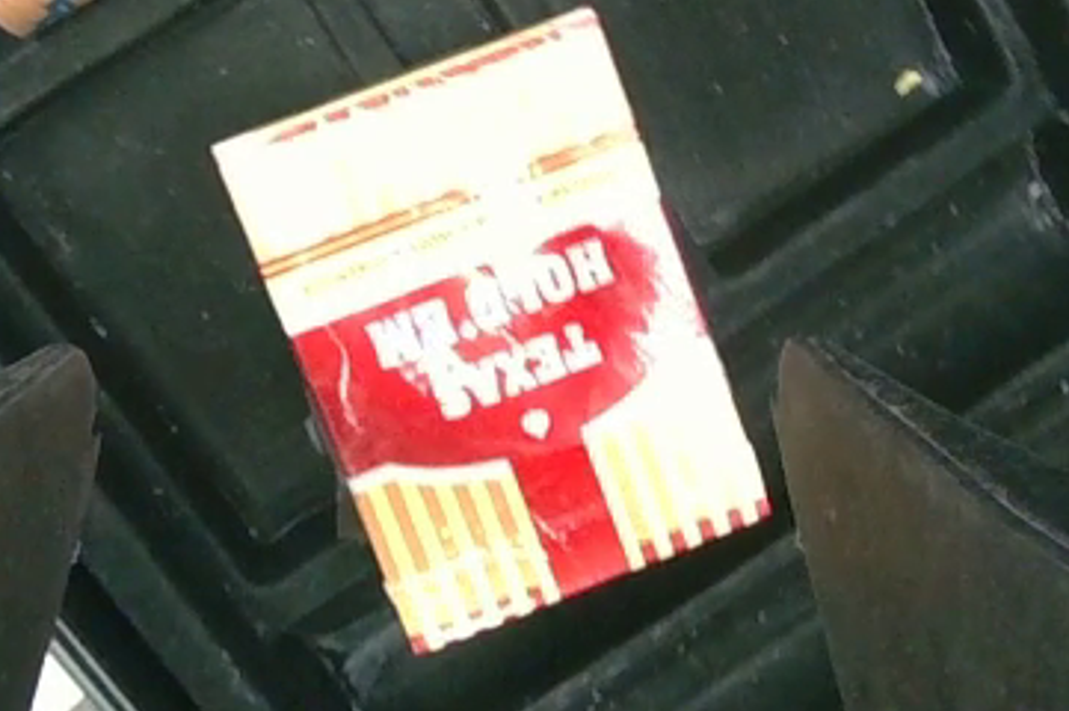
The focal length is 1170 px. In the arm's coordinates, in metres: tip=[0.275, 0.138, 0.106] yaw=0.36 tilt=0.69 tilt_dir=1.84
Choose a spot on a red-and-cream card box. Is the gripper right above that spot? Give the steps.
Red-and-cream card box: pixel (460, 238)
Spot straight below the gripper: (426, 293)
Gap right in the picture ≈ 0.005 m
Gap up in the picture ≈ 0.009 m
Picture right, in the arm's axes = (cos(yaw), sin(yaw)) = (cos(0.36), sin(0.36)) = (0.936, 0.352)
Picture up, in the arm's axes = (-sin(yaw), cos(yaw)) = (-0.352, 0.936)
Move = gap right × picture right + gap up × picture up = 0.005 × (0.936, 0.352) + 0.009 × (-0.352, 0.936) = (0.002, 0.010) m
Goal = tip + move = (0.275, 0.138) + (0.002, 0.010) = (0.277, 0.148) m
Distance to move = √(0.002² + 0.010²) = 0.010 m
Lined up (within 0.02 m)? 0.010 < 0.02, so yes
